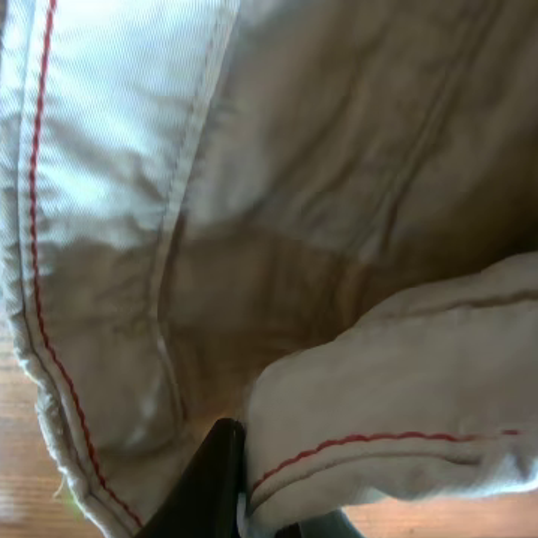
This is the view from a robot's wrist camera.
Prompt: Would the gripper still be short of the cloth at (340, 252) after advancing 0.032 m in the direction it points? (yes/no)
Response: yes

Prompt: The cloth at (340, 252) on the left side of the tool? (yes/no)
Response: no

